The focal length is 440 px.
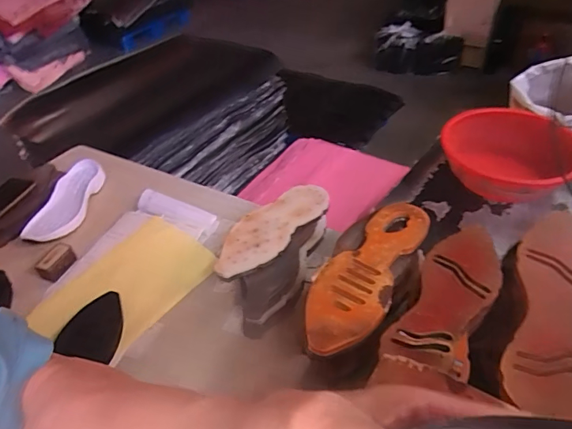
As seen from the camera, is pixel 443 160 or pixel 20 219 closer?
pixel 20 219

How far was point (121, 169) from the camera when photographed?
1.09 m

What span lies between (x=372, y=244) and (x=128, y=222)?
525mm

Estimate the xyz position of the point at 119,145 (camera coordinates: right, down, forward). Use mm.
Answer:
(-619, -259, 1632)

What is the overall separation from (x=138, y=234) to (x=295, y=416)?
77.0 centimetres

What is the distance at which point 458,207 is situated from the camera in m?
1.33

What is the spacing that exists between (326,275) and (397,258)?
0.380ft

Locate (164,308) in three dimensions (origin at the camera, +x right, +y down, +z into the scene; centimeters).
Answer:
(-20.9, 16.1, 75.0)

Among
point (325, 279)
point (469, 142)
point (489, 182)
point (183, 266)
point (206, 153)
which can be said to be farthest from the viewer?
point (206, 153)

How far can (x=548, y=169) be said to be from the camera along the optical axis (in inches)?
53.74

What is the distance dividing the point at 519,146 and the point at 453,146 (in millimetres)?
198

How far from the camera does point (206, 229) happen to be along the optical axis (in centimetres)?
87.6

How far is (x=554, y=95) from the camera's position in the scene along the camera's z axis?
5.682 ft

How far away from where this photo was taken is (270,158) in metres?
2.01

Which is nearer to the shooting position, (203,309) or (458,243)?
(458,243)

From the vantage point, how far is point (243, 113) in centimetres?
168.8

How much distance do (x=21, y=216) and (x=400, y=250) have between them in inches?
30.89

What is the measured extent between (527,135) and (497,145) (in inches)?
3.43

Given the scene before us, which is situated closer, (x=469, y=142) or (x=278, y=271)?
(x=278, y=271)

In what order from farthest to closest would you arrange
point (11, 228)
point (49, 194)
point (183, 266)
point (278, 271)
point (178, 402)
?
point (49, 194) > point (11, 228) > point (183, 266) > point (278, 271) > point (178, 402)

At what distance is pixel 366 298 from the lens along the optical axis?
0.57 meters

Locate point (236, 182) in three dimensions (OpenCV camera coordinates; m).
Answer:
(-0.207, -0.134, 1.838)

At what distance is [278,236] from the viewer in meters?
0.71
